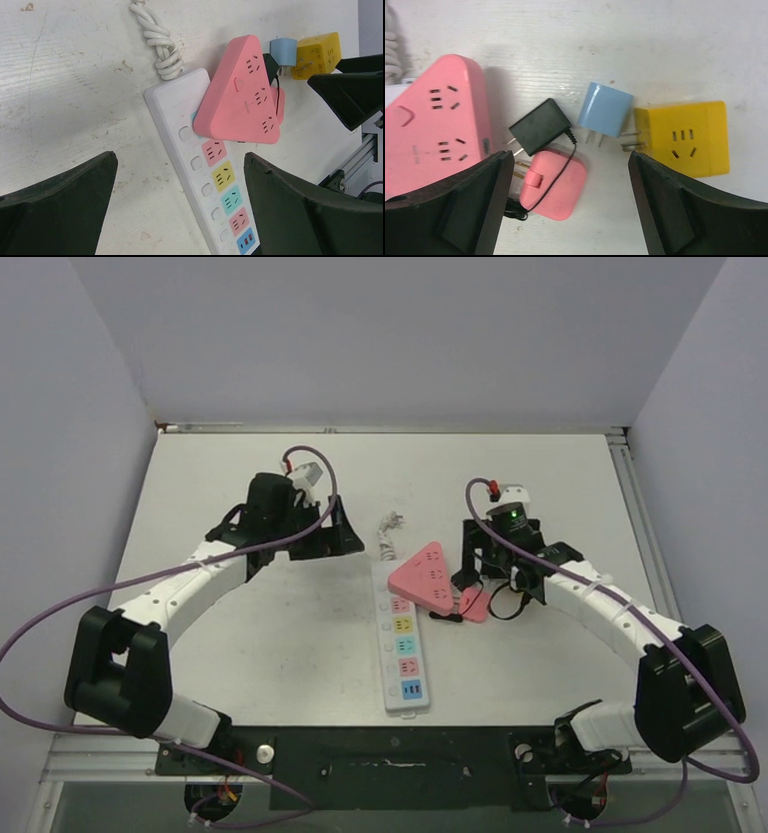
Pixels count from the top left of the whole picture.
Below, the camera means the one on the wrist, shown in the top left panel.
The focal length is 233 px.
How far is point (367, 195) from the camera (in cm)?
45.1
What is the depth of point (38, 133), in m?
0.216
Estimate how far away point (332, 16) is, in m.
0.475
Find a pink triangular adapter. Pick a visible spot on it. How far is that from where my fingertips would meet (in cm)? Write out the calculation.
Where the fingertips would meet: pixel (179, 156), depth ≈ 14.9 cm
Pink triangular adapter: pixel (243, 95), depth ≈ 27.4 cm
Ahead = object depth - fingertip depth = 27.4 - 14.9 = 12.5 cm
Right of the fingertips ≈ 7.1 cm
Down from the fingertips ≈ -5.8 cm
Straight-line distance = sqrt(ahead^2 + right^2 + down^2) = sqrt(12.5^2 + 7.1^2 + (-5.8)^2) = 15.5 cm
